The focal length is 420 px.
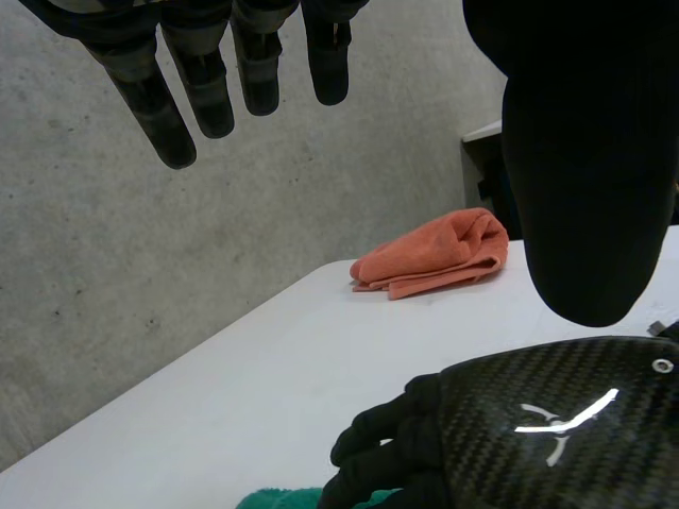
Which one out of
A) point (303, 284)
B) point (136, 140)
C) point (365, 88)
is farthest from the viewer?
point (365, 88)

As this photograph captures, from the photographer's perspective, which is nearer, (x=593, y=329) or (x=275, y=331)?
(x=593, y=329)

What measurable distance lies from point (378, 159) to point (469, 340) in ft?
2.783

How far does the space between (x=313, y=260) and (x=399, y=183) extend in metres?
0.468

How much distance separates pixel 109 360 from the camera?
623mm

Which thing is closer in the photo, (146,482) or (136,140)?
(146,482)

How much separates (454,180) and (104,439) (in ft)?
4.702

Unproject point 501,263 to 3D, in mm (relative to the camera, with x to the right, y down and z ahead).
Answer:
(225, 12, 580)

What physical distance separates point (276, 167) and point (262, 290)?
0.890ft

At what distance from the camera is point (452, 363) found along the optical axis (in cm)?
42.9

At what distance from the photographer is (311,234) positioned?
984 millimetres

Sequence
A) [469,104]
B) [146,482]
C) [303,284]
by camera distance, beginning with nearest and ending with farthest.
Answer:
1. [146,482]
2. [303,284]
3. [469,104]

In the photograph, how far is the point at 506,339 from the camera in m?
0.439

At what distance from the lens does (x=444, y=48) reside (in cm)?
163.9

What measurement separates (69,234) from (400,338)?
0.488 m

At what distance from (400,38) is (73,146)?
1.112 meters

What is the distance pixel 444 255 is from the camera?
60.6 centimetres

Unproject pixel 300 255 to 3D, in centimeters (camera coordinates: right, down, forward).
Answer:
(-8.9, 0.3, 94.8)

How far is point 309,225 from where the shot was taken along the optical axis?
0.980 m

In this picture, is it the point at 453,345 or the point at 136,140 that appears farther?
the point at 136,140

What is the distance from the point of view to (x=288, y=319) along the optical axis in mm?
709

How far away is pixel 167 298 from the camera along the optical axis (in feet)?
2.300

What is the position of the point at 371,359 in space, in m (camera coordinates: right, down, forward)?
(0.037, 0.123, 0.487)
